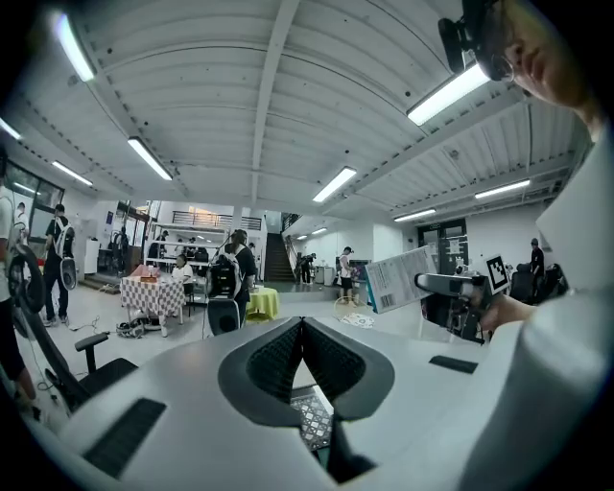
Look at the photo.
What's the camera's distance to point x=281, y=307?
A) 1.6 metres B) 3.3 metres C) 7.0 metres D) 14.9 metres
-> B)
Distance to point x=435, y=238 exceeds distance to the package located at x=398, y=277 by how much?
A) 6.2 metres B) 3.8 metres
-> B)
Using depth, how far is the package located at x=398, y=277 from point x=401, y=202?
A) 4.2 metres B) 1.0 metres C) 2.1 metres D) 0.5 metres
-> A)
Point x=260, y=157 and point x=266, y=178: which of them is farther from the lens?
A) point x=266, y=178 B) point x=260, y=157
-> A)
